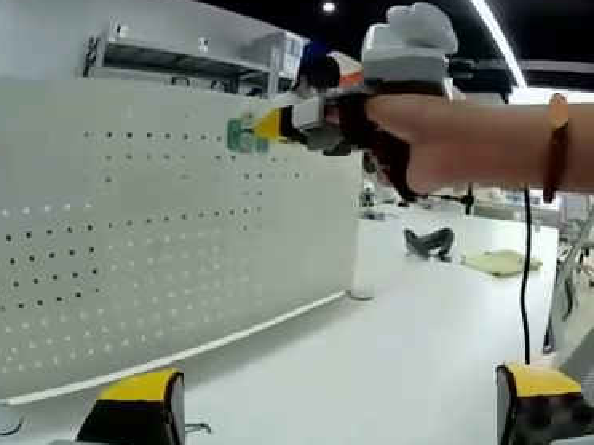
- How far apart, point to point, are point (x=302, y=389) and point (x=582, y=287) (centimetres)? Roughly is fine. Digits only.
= 346
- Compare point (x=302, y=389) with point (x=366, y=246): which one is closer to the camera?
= point (x=302, y=389)
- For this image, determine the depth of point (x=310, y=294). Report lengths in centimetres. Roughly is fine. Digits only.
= 64
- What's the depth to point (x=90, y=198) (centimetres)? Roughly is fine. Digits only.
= 33
